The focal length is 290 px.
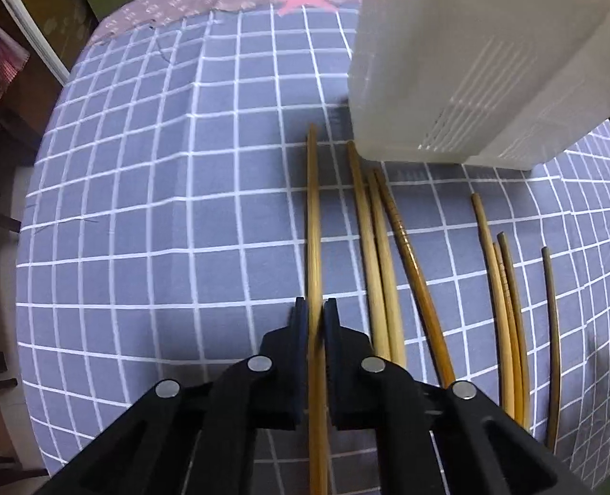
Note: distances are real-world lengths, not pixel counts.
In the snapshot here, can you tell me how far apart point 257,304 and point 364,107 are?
0.101m

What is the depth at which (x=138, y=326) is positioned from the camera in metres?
0.130

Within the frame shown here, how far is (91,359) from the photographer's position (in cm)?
12.4

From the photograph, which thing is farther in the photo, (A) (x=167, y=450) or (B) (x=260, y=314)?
(B) (x=260, y=314)

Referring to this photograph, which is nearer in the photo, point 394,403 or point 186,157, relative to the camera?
point 394,403

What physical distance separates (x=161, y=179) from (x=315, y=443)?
0.522 feet

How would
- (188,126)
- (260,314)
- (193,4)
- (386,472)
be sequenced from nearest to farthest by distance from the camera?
(386,472) < (260,314) < (188,126) < (193,4)

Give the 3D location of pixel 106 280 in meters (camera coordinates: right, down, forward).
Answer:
(-0.109, 0.019, 0.135)

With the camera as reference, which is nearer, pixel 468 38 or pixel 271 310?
pixel 468 38

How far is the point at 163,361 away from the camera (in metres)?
0.127

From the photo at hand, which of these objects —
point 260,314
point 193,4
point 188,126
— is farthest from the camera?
point 193,4

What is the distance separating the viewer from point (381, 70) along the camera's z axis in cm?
8.8

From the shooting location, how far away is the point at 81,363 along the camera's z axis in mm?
123

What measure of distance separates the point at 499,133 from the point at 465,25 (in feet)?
0.245

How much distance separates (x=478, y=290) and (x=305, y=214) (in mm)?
101

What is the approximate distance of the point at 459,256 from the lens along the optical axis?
0.463 ft

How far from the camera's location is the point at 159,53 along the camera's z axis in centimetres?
17.3

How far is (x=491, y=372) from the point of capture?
5.00 inches

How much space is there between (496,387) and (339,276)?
11.2cm

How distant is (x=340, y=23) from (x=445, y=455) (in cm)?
26.4

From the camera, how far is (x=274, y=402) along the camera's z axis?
7.0 cm

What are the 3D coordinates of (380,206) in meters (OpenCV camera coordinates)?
(0.038, -0.021, 0.144)

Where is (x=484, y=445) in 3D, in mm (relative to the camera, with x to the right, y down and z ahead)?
(39, 45, 45)
